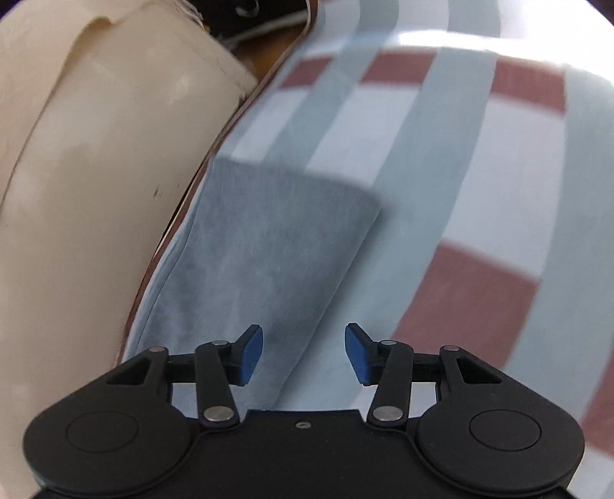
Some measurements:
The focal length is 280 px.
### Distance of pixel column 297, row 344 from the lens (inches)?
7.5 in

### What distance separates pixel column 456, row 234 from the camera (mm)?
161 mm

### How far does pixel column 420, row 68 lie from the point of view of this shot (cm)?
21.3 cm

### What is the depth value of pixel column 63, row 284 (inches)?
9.4 in

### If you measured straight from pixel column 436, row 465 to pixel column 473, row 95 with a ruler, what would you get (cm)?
26.5 cm

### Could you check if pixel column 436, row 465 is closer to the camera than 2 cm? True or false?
False

